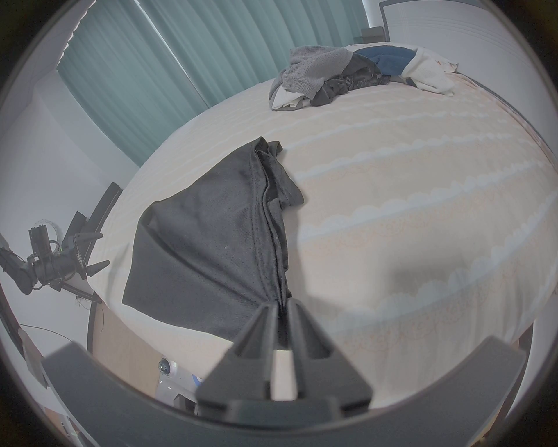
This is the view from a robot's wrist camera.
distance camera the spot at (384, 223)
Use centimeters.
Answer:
I'd estimate 11.0 cm.
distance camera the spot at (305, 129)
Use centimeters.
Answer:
I'd estimate 22.8 cm.
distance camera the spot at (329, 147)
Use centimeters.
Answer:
I'd estimate 18.2 cm.
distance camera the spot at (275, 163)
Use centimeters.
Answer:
I'd estimate 16.4 cm.
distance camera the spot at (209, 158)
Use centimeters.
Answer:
I'd estimate 31.0 cm.
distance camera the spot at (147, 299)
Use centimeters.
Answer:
I'd estimate 14.5 cm.
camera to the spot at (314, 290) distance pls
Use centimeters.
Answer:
Maybe 10.5 cm.
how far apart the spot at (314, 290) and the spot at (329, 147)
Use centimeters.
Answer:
17.5 cm
